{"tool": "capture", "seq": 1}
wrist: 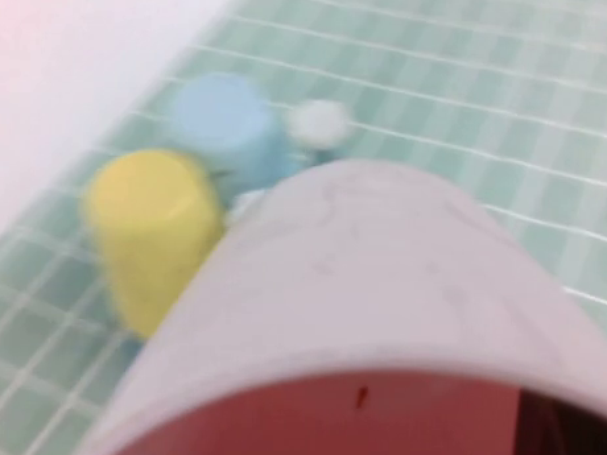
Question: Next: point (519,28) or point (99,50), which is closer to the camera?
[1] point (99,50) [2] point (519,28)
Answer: 1

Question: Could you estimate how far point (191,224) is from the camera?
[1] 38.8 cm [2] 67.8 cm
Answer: 1

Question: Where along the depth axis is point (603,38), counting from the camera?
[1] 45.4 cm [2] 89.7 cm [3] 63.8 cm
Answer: 3

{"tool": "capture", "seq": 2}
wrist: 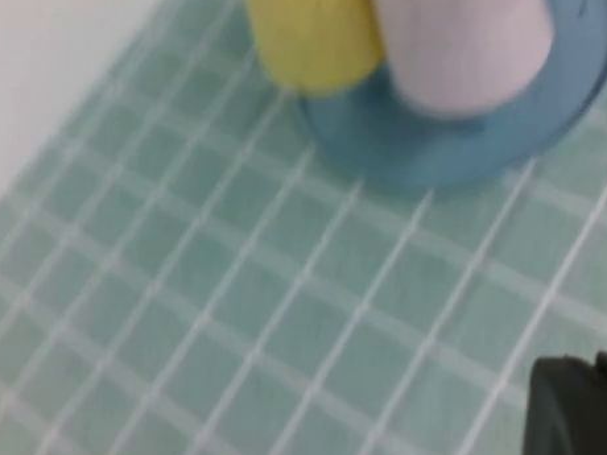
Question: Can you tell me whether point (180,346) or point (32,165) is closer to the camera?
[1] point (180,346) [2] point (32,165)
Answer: 1

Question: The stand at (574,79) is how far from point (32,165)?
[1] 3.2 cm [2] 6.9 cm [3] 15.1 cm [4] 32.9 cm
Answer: 4

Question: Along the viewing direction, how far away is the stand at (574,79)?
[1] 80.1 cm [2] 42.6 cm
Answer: 2

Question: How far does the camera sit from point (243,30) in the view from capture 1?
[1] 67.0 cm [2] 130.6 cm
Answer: 1

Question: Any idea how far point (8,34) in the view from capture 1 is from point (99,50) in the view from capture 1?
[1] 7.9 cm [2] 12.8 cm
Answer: 1

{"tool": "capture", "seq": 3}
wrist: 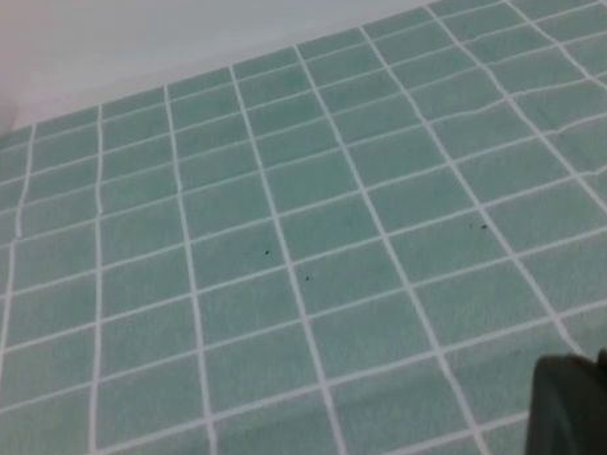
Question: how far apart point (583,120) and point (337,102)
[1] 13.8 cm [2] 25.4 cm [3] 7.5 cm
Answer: 1

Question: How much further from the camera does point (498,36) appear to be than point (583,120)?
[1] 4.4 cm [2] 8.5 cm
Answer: 2

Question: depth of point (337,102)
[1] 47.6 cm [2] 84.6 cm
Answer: 1

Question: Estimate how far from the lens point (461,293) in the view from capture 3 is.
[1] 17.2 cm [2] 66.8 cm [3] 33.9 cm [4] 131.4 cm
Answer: 3

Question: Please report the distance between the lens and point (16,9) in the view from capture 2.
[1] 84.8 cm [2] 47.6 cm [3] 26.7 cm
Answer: 2

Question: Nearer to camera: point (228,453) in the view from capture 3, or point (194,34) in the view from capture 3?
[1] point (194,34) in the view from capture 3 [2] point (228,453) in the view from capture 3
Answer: 2

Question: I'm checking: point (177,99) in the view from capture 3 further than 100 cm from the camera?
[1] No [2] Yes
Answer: 1

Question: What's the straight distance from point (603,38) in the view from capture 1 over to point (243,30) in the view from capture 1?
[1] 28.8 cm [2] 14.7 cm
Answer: 1

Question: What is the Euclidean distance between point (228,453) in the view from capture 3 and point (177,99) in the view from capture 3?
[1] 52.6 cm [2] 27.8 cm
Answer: 2

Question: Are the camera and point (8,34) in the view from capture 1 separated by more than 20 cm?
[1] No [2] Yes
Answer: 2

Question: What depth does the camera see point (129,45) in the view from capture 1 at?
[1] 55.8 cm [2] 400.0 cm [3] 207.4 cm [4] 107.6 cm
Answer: 1

